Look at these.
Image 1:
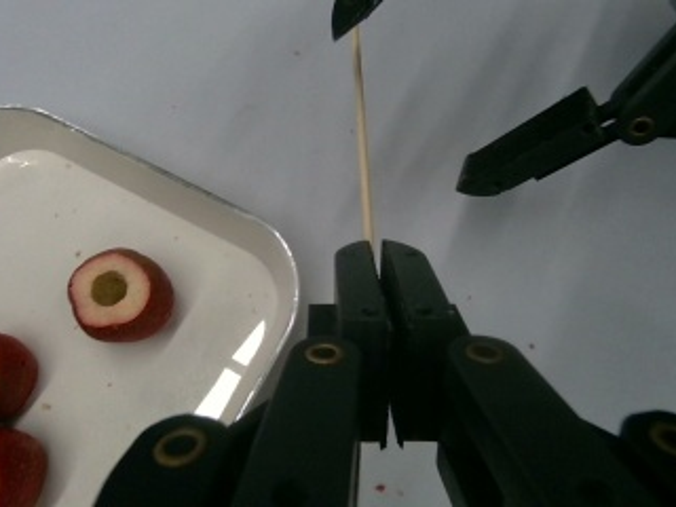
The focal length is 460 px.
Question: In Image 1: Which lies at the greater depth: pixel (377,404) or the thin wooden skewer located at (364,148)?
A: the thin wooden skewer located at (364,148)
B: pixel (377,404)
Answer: A

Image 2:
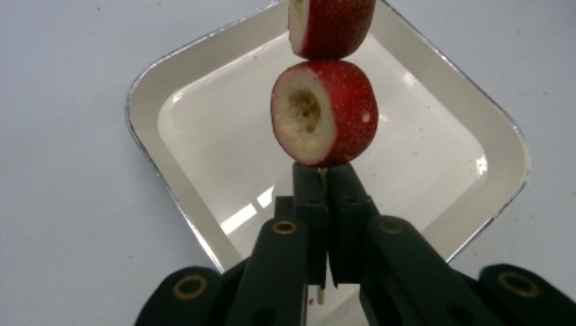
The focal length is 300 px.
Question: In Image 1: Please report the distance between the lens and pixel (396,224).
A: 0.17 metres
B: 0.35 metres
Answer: A

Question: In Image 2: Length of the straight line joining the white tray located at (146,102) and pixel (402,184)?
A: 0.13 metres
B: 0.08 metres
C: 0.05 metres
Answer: A

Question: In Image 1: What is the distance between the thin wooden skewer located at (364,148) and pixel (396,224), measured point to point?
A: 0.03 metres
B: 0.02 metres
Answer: A

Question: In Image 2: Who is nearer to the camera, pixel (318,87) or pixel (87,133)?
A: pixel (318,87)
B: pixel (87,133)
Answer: A

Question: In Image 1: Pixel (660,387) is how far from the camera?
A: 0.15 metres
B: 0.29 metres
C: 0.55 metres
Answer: A

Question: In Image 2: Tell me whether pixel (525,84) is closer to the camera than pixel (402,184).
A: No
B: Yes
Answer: A

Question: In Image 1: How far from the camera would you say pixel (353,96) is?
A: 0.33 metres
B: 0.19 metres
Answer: B

